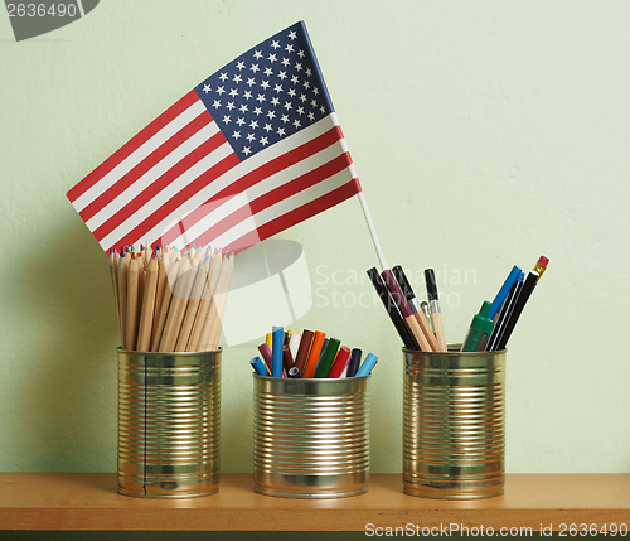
What's the range from the camera to the surface at 250,110 in inches? Leave out the unit.

30.3

Quick one: depth of the surface at 406,53 in inches? Leave out the unit.

32.9

please estimate depth for the blue pen at 504,291
[inches] Leave out the unit.

29.9

